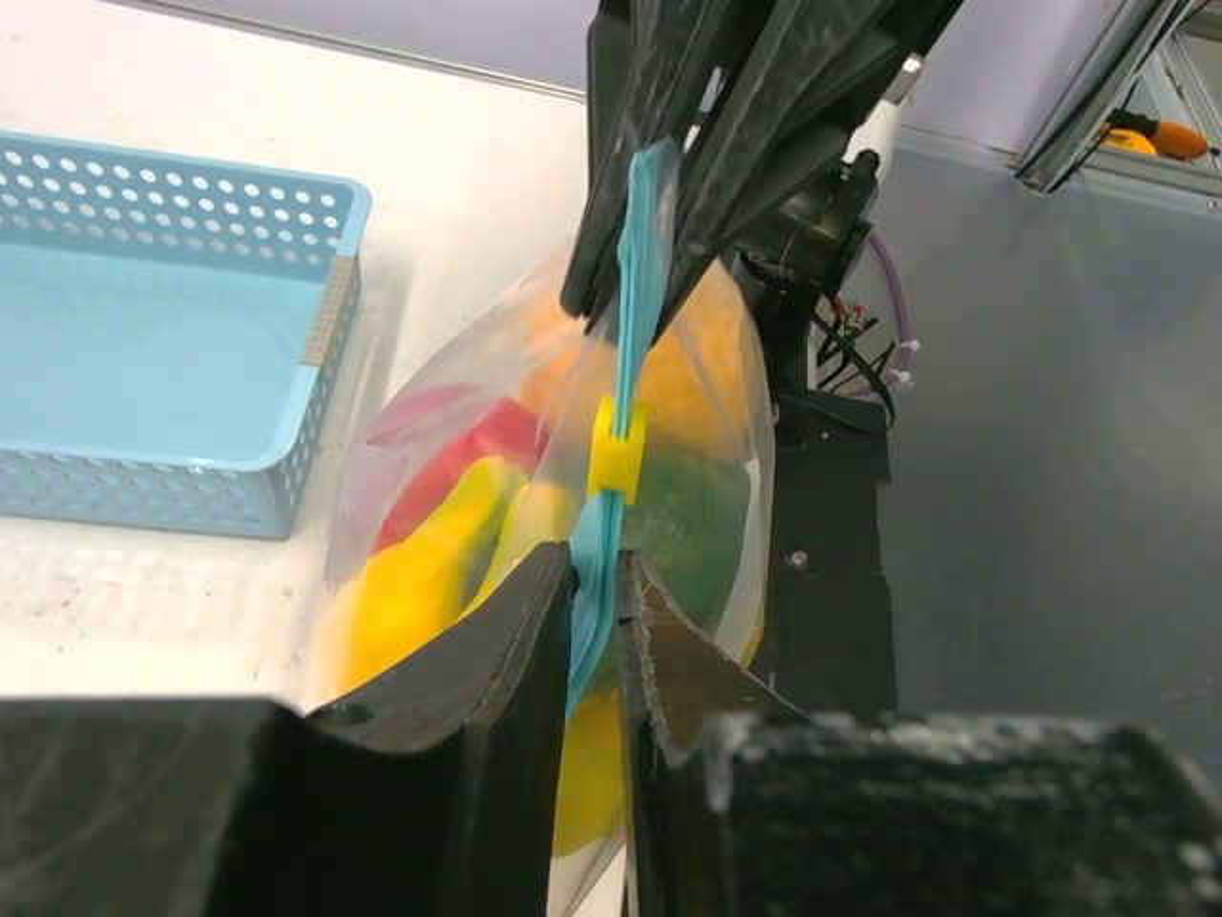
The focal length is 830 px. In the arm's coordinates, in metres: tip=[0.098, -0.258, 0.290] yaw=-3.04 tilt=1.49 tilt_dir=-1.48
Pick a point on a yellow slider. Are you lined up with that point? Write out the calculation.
Yellow slider: at (615, 453)
Going straight down, the gripper lands at: (593, 562)
Error right in the image ≈ 0.000 m
Error up in the image ≈ 0.010 m
Image right, in the arm's axes = (cos(yaw), sin(yaw)) = (cos(-3.04), sin(-3.04)) = (-0.995, -0.101)
Image up, in the arm's axes = (-sin(yaw), cos(yaw)) = (0.101, -0.995)
Move = error right × image right + error up × image up = 0.000 × (-0.995, -0.101) + 0.010 × (0.101, -0.995) = (0.001, -0.010) m
New position = tip + move = (0.098, -0.258) + (0.001, -0.010) = (0.099, -0.268) m
Distance to move = √(0.001² + (-0.010)²) = 0.010 m
Lined up (within 0.02 m)? 0.010 < 0.02, so yes
